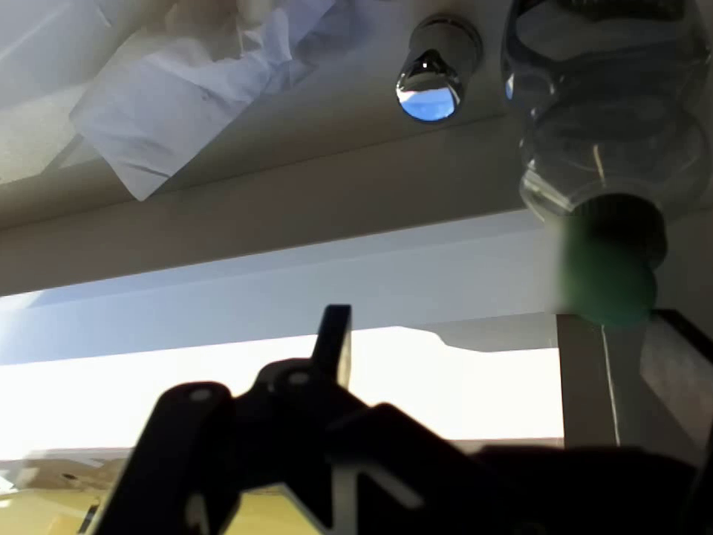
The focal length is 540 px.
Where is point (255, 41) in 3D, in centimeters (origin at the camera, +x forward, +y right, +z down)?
(32.2, -5.8, -13.1)

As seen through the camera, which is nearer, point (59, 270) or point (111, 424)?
point (59, 270)

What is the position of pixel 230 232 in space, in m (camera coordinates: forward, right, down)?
(0.407, -0.092, -0.025)

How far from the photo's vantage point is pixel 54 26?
39.6 cm

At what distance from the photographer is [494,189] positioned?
1.061 ft

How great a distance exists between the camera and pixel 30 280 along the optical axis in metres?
0.479

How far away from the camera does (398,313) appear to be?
395 millimetres

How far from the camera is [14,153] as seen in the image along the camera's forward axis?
498 millimetres

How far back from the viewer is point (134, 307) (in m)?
0.456

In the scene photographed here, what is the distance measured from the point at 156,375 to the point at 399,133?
366mm

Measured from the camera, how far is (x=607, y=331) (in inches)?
10.29

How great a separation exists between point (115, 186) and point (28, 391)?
32.7 centimetres

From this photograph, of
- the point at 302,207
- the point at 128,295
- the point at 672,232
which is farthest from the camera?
the point at 128,295

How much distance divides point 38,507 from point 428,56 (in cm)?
149.3

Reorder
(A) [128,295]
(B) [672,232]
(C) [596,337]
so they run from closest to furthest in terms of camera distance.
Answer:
(B) [672,232] → (C) [596,337] → (A) [128,295]

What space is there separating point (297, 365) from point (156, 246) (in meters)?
0.348

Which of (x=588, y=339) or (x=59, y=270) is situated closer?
(x=588, y=339)

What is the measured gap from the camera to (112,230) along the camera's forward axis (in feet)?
1.582

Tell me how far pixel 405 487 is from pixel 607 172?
0.141 metres

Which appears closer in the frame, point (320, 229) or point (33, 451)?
point (320, 229)

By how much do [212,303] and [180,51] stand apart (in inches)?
7.14

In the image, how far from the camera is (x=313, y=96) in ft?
1.290

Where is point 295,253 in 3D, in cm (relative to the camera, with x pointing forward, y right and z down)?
(36.7, -4.0, -1.0)
